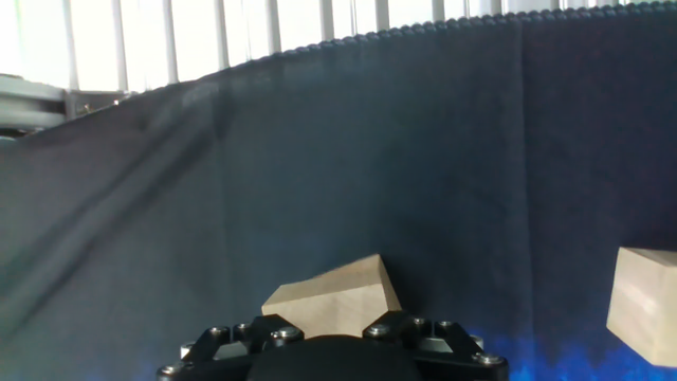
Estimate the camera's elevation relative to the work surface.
The camera is at 34.6 centimeters.
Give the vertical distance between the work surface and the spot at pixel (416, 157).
Its height is 0.0 centimeters.
